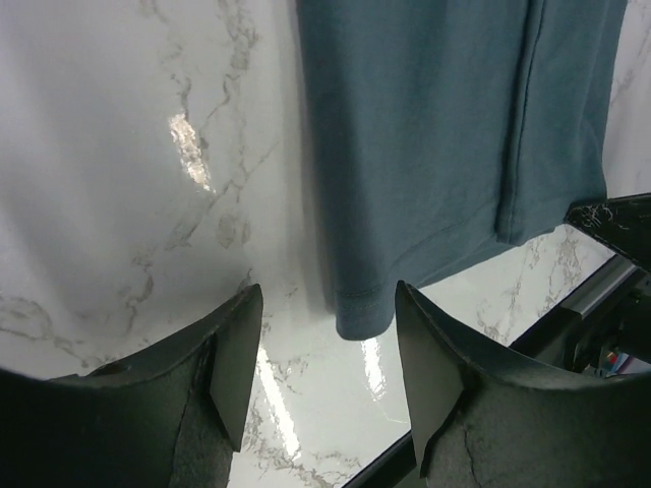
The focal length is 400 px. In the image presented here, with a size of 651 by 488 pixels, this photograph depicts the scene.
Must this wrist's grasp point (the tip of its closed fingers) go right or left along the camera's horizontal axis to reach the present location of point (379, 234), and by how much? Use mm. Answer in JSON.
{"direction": "right", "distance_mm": 21}

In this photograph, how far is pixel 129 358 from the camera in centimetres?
8.3

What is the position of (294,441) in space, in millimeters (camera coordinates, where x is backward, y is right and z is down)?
(-190, -18, 94)

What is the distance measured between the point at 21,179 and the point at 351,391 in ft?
0.540

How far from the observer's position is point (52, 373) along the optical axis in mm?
120

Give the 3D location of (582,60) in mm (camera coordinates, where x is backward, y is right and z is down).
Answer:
(-203, 129, -95)

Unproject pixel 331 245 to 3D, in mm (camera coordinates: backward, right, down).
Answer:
(-153, 0, 0)

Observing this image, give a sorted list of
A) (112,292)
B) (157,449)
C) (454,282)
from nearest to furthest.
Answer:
1. (157,449)
2. (112,292)
3. (454,282)

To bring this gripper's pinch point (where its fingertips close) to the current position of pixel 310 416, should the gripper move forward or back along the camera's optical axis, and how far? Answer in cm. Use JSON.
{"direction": "forward", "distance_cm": 4.2}

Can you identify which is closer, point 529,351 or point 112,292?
point 112,292

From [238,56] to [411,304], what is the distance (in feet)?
0.309

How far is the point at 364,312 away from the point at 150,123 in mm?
100

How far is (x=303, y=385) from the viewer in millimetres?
183

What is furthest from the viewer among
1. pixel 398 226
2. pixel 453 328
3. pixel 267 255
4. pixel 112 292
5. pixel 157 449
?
pixel 398 226

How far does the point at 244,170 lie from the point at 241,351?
61 millimetres

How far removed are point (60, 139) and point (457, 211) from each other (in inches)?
6.38

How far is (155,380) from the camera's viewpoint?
6.6 cm

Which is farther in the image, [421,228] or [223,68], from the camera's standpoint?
[421,228]

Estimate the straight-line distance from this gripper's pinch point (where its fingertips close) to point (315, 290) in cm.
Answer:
2.2

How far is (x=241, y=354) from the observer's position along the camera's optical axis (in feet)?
0.375

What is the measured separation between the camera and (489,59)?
17.7cm

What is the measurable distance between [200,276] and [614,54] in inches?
10.61

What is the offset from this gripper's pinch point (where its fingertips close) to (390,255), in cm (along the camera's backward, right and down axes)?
(-2.3, 2.7, -1.4)

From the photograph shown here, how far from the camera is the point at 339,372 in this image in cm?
19.4

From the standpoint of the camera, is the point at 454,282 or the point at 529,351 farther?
the point at 529,351

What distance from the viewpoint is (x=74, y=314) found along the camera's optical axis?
119 millimetres

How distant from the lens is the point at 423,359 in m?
0.103
